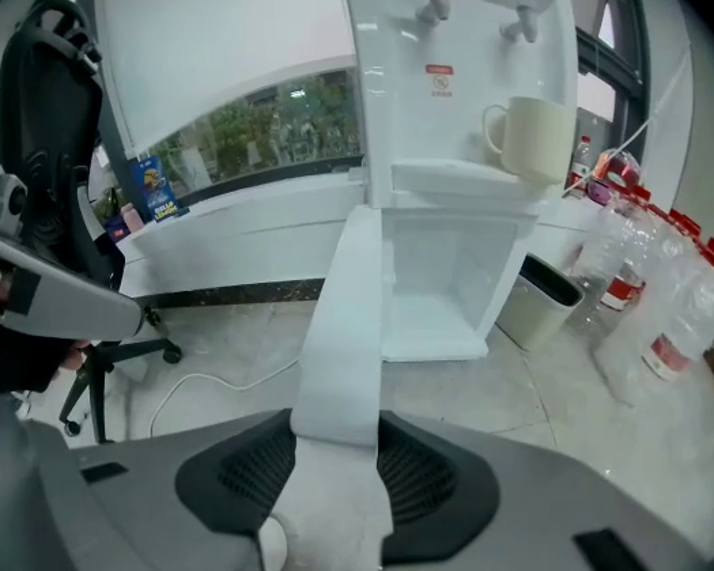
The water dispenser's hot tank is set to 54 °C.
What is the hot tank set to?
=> 54 °C
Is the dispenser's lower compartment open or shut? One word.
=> Open
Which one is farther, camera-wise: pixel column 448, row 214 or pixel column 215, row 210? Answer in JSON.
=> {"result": "pixel column 215, row 210"}
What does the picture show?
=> A gripper is in front of a white water dispenser by a window, with a mug, an office chair and plastic bottles around it.
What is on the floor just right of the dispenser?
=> It is a light-coloured bin with a dark rim.
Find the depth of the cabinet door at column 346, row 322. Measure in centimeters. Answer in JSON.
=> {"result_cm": 12.4}
